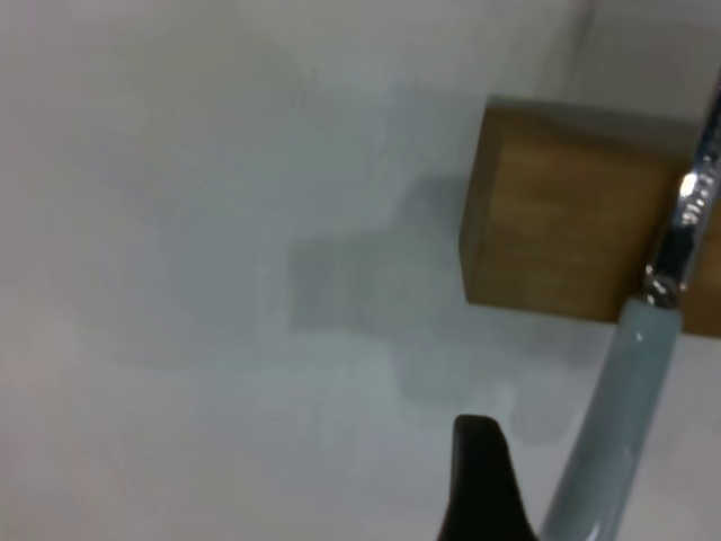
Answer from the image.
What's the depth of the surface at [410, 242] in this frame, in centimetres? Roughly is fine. 19
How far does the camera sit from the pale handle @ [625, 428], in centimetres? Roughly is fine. 14
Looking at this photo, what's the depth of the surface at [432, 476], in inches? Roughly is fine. 9
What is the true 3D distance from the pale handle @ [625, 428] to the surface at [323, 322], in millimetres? 88
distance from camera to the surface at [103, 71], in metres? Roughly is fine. 0.17
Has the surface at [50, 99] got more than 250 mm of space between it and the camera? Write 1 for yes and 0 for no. 0
